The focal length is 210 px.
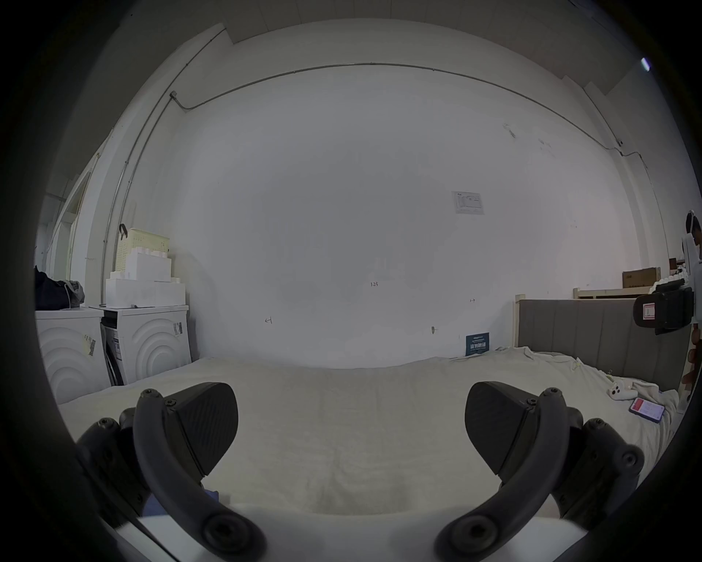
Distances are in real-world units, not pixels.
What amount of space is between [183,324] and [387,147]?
182.5cm

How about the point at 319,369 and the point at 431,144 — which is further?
the point at 431,144

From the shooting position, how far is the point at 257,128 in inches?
50.77

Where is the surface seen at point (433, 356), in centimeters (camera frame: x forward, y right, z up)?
(113.3, 49.1, -45.1)

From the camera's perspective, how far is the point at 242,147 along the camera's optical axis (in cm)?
128.7

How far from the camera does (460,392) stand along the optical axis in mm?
643

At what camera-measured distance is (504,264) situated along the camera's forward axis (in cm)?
114.7

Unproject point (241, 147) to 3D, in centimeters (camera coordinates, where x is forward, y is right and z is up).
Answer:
(128.7, -88.9, 107.7)

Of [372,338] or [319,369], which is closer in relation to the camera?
[319,369]

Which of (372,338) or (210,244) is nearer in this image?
(372,338)

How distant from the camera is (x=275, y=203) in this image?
4.071 feet

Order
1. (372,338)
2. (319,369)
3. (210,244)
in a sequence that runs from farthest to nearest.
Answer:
(210,244) > (372,338) > (319,369)

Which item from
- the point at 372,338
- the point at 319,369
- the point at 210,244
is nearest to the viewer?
the point at 319,369

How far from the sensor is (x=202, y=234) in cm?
126.6

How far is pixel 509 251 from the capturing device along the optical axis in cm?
115.0

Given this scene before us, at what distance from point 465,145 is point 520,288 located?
1.135 meters

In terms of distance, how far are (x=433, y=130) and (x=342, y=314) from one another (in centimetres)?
150.1

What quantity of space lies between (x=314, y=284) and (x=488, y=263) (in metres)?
1.114

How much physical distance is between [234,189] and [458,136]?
175.1 centimetres

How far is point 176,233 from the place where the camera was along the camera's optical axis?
4.211ft

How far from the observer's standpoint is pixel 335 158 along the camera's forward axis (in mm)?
1239

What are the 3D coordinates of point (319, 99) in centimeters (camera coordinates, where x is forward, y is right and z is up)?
(128.2, -26.7, 152.0)

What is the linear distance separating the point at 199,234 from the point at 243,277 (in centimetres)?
55.1
